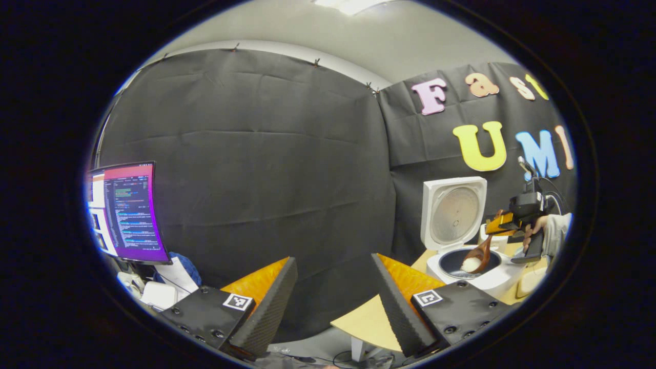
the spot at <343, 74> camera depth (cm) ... 106.1
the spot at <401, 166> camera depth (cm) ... 112.1
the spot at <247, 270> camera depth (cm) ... 54.4
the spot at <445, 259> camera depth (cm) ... 36.2
